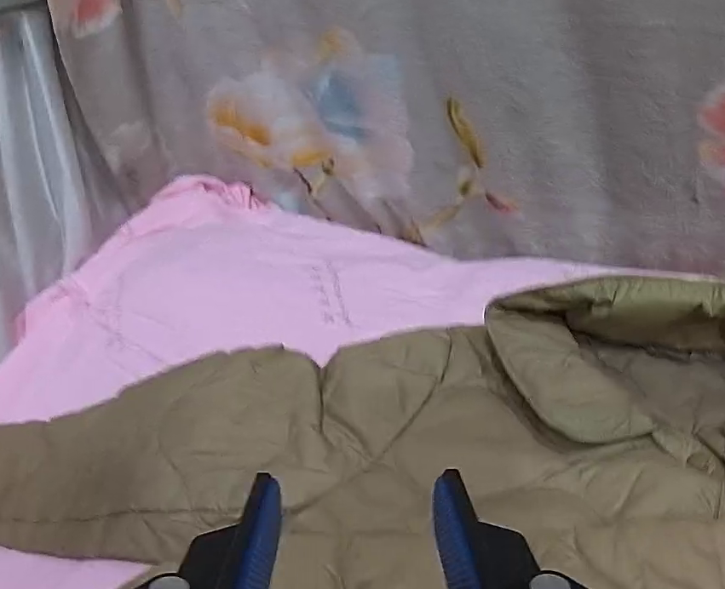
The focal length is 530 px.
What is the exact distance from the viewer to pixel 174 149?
2.183ft

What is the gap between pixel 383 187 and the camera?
1.813 feet

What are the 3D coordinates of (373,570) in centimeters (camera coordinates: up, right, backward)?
(-13.3, 0.6, -23.1)

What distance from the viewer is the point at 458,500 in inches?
3.94

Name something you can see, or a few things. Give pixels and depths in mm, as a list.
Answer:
- jacket (608, 553): 218 mm
- grey floral cloth (523, 42): 381 mm
- pink sheet (181, 297): 477 mm

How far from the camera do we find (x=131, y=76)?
57.8 cm

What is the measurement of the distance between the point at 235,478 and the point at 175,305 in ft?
0.735

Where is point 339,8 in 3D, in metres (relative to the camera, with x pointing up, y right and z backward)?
(0.268, -0.020, -0.441)

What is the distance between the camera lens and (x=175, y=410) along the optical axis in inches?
13.34

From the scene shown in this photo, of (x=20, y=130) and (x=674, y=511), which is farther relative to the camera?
(x=20, y=130)

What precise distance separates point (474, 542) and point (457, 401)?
250 millimetres

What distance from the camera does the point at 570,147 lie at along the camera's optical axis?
418 millimetres

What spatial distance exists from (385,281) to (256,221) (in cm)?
18.9

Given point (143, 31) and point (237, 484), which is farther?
point (143, 31)

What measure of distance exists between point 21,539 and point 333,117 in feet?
1.563

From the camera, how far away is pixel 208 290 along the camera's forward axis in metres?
0.480

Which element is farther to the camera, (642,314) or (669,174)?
(669,174)

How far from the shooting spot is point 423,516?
260mm
